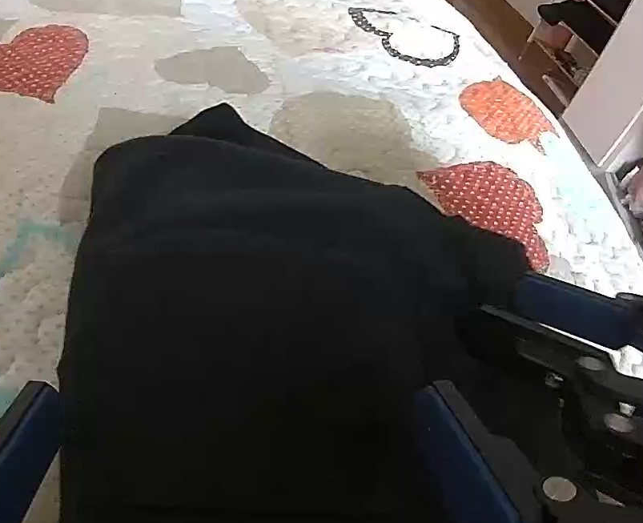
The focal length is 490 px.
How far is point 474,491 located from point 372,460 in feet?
0.151

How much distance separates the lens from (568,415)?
0.445 feet

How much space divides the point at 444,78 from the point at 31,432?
37.4cm

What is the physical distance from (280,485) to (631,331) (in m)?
0.142

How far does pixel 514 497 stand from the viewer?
0.247 ft

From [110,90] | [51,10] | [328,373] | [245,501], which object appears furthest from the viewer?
[51,10]

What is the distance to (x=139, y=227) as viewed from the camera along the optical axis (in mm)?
158

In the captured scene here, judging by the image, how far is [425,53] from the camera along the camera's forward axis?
393 millimetres

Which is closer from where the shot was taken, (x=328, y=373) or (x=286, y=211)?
(x=328, y=373)

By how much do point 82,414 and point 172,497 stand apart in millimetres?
32

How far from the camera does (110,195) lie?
0.172 m

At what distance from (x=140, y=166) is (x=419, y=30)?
34.4 centimetres

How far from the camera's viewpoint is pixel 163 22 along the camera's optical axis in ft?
1.019

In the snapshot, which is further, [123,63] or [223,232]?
[123,63]

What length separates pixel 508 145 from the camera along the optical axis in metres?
0.336

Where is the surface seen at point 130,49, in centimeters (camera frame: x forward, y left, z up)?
(28.0, 11.9, 13.8)

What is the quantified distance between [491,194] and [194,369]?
0.758 feet

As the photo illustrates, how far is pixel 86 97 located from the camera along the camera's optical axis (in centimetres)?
23.9

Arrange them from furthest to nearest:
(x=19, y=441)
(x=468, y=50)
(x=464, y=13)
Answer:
1. (x=464, y=13)
2. (x=468, y=50)
3. (x=19, y=441)

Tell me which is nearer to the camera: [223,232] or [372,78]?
[223,232]

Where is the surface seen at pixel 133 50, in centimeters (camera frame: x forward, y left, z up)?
(28.0, 11.7, 13.7)

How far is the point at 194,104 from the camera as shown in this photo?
262 mm

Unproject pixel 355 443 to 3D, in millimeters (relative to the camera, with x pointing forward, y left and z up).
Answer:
(128, -10, -49)
